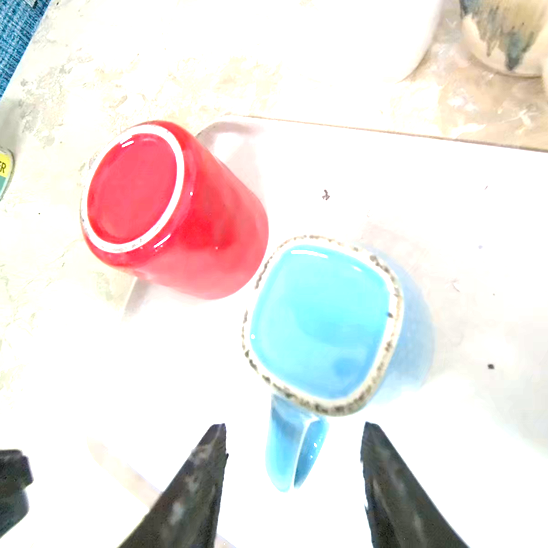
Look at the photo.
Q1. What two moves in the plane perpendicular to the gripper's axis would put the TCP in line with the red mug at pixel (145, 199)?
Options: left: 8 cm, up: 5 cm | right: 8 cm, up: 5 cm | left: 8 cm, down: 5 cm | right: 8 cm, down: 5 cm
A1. left: 8 cm, up: 5 cm

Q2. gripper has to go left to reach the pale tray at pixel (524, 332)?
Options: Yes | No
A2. No

